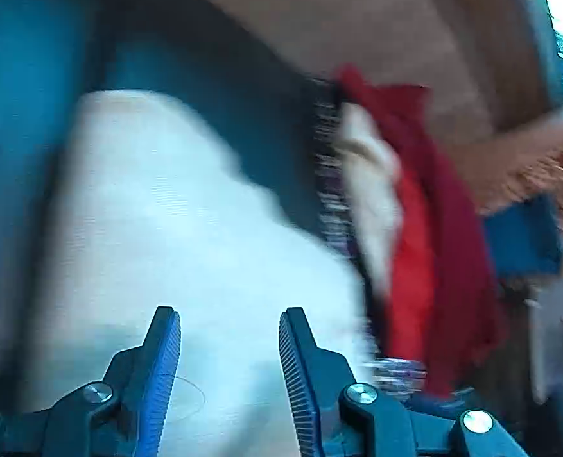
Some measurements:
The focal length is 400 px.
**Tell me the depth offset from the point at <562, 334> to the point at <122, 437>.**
-762 mm

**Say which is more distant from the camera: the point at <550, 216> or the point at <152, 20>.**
the point at <550, 216>

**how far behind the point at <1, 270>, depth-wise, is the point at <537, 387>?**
642 mm

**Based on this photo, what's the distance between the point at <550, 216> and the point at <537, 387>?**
455 mm

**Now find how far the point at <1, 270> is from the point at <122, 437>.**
173 mm

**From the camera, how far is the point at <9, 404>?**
163 mm

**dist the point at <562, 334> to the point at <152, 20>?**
1128 mm

